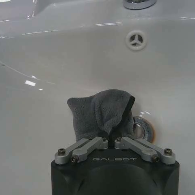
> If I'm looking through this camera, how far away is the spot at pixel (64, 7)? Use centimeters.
27.3 cm
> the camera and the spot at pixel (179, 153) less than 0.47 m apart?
yes
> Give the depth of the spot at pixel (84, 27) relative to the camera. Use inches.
8.9 in
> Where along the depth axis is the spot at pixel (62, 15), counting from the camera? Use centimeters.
25.8 cm
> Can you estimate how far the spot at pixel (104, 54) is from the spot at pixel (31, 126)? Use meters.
0.170 m
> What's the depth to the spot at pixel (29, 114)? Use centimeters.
27.5 cm
